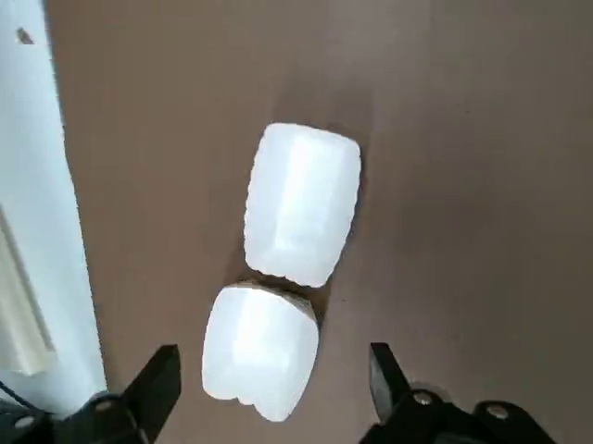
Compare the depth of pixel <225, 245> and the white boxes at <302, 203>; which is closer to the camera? white boxes at <302, 203>
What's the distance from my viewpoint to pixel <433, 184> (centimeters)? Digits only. 29.8
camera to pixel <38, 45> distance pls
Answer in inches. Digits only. 13.5
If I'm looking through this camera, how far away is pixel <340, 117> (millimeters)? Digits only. 298
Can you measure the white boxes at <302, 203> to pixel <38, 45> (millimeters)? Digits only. 303
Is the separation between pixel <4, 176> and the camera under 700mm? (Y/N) Y
